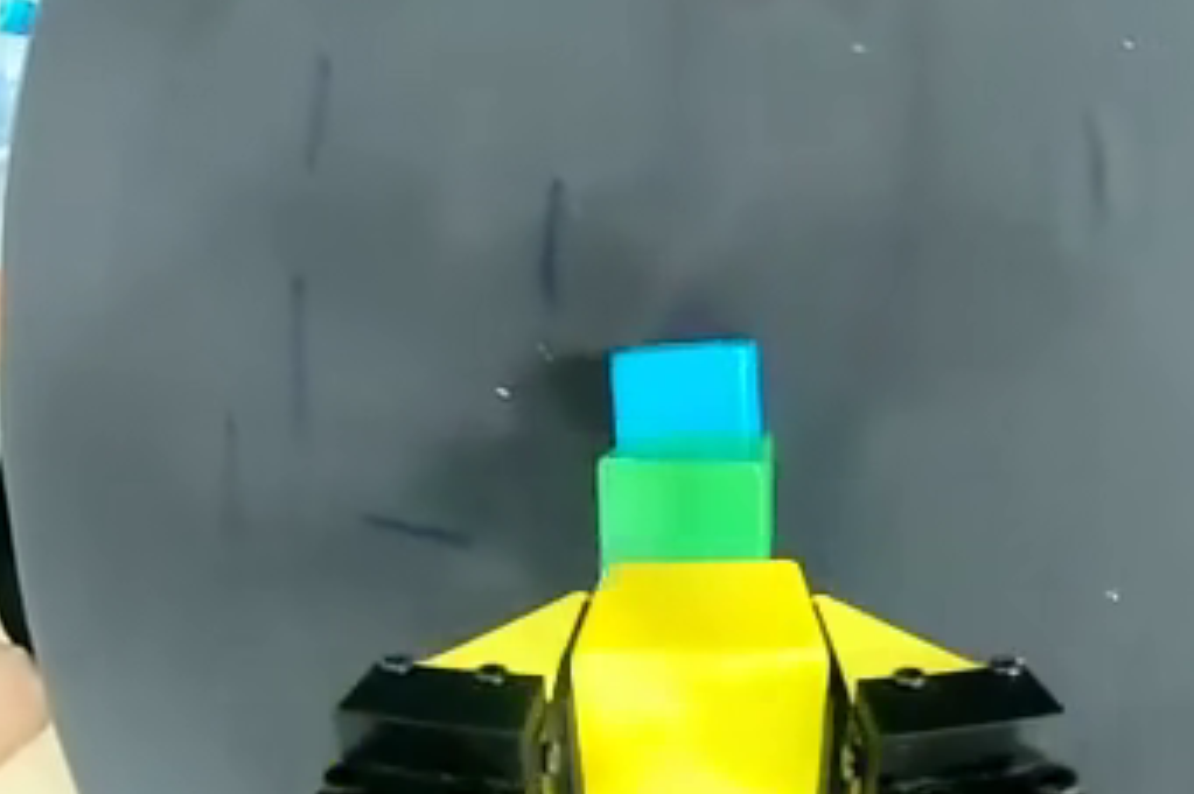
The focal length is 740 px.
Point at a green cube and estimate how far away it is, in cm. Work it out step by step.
Pixel: (660, 505)
Edges: (600, 509), (771, 497)
Apparent size = √((771 - 600)² + (509 - 497)²) = 171 px
True size ≈ 3.1 cm
Distance = focal length · true size / apparent size = 740 · 3.1 / 171 = 13.4 cm
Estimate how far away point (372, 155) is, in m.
0.20
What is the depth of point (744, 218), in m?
0.19
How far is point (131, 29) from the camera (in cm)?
21.8
